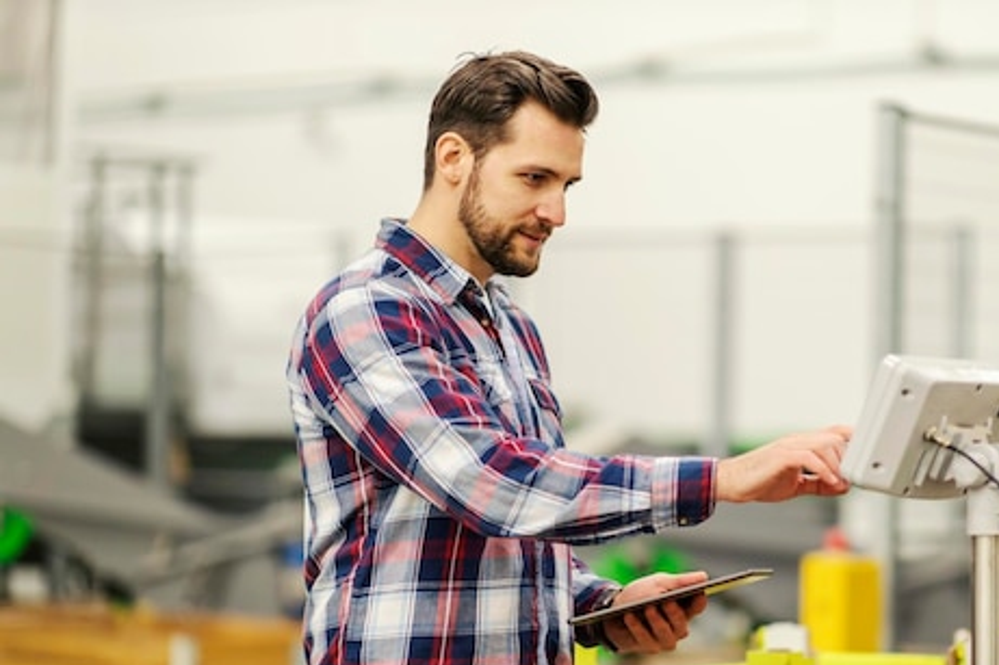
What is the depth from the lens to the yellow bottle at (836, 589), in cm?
569.9
